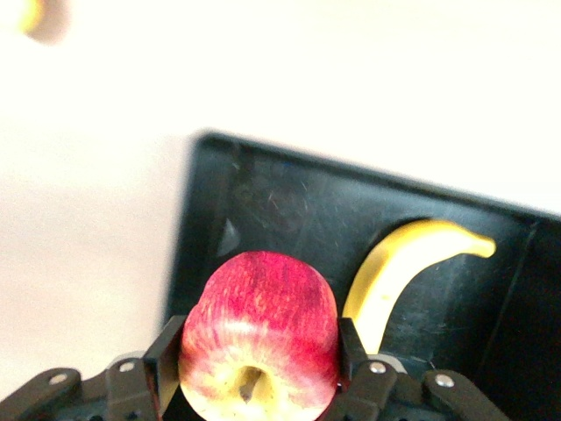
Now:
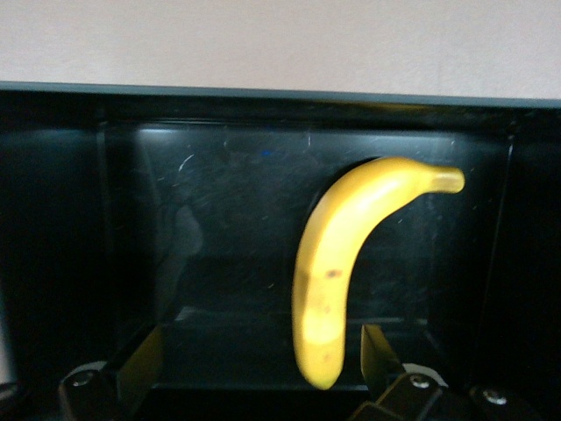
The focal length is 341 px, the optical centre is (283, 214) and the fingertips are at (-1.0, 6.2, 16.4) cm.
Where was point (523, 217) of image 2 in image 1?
[532, 287]
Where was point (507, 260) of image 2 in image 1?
[514, 316]
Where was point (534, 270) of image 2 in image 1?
[534, 327]
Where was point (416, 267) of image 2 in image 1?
[442, 306]
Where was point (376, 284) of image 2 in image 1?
[408, 312]
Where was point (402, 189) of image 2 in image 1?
[448, 247]
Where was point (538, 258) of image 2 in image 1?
[539, 319]
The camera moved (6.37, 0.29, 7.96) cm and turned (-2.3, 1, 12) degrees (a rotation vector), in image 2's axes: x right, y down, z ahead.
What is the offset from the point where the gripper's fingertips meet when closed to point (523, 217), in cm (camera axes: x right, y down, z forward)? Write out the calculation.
In image 1: (532, 287)
Lens distortion: small
With the camera's turn undone = (532, 287) rotated by (2.3, -1, -12) degrees = (530, 220)
Parallax in x = 530 − 523 = 7 px, too small to triangulate
Estimated depth ≈ 23.5 cm
Right of the camera ≈ 16.8 cm
Down from the camera ≈ 0.3 cm
From the fingertips = (right, down, depth) − fingertips = (16.8, 0.3, 23.5) − (-1.0, 6.2, 16.4) = (17.8, -5.9, 7.1) cm
Is that point where the fingertips would close? no
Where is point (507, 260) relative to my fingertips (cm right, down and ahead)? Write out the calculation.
In image 1: (514, 316)
Lens distortion: small, but the point shifts too little to triangulate reliably
Estimated depth ≈ 25.0 cm
Right of the camera ≈ 16.6 cm
Down from the camera ≈ 3.4 cm
From the fingertips = (right, down, depth) − fingertips = (16.6, 3.4, 25.0) − (-1.0, 6.2, 16.4) = (17.6, -2.8, 8.6) cm
Is that point where the fingertips would close? no
